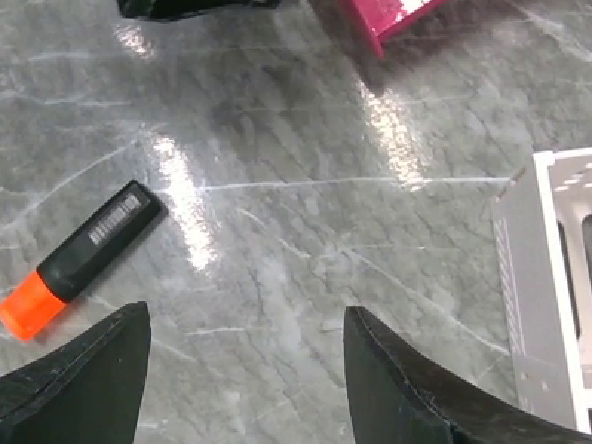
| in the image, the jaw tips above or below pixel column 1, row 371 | above |
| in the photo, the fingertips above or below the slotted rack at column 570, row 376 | above |
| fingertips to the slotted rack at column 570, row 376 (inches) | 4.4 |
